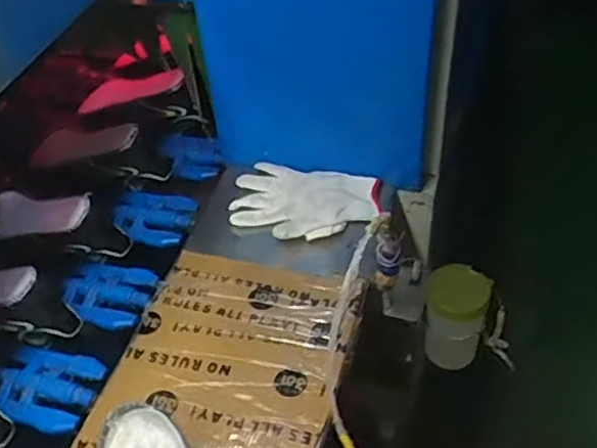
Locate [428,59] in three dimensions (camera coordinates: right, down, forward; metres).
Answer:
(0.221, -0.278, 1.141)

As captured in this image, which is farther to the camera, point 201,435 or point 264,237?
point 264,237

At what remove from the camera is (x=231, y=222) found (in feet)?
2.774

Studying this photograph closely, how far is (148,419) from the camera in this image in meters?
0.600

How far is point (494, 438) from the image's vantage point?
124.2 cm

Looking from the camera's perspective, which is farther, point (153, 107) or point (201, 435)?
point (153, 107)

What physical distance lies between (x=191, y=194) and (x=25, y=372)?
33.4cm

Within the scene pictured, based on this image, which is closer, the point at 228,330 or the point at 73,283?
the point at 228,330

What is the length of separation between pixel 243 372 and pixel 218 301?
0.329 ft

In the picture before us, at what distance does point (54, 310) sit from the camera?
74.8 cm

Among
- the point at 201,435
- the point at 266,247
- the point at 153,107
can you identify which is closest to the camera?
the point at 201,435

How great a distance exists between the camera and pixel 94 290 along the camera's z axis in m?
0.832

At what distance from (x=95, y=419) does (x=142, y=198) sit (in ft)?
1.244

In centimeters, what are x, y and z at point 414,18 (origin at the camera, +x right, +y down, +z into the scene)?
(17.2, -30.4, 99.8)

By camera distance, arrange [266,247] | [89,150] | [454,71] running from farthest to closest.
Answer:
[454,71]
[89,150]
[266,247]

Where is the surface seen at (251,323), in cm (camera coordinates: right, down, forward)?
(-5.1, 10.9, 73.2)

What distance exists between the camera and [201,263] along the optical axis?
0.799 meters

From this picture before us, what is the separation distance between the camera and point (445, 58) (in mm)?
1184

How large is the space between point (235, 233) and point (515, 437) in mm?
730

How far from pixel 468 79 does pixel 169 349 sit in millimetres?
854

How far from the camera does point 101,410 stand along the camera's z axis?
2.191 feet

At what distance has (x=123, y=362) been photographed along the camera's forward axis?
2.305ft
